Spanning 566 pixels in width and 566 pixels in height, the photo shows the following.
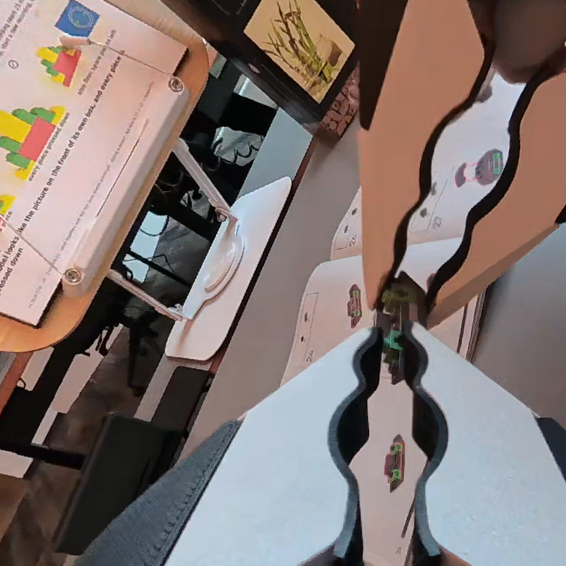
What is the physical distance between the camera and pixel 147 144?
0.47 m

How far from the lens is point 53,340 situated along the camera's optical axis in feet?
1.47

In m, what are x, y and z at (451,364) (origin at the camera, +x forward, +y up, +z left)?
(0.105, -0.019, -0.040)

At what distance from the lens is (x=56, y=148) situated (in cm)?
47.9

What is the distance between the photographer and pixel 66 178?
0.47m

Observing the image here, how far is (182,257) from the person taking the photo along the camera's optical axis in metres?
3.78

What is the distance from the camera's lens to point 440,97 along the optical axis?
0.14m

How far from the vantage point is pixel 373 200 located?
160mm

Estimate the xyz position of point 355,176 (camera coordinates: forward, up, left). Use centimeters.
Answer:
(45.2, 9.2, -7.1)

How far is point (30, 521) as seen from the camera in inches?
144.92

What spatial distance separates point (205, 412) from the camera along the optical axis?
465mm
